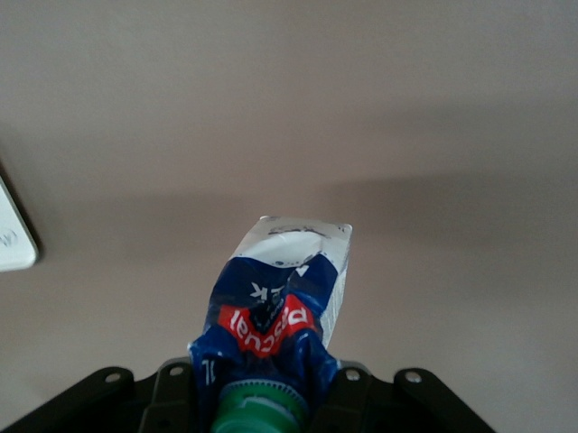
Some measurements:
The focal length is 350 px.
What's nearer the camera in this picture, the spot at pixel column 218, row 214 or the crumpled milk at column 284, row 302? the crumpled milk at column 284, row 302
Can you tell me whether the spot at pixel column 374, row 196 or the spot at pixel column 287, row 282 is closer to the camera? the spot at pixel column 287, row 282
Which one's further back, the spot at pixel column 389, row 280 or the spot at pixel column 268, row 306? the spot at pixel column 389, row 280
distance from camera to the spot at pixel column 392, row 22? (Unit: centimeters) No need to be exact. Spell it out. forty centimetres
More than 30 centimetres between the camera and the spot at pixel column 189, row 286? yes
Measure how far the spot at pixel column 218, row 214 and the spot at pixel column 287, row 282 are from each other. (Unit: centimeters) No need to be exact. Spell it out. thirty-eight centimetres
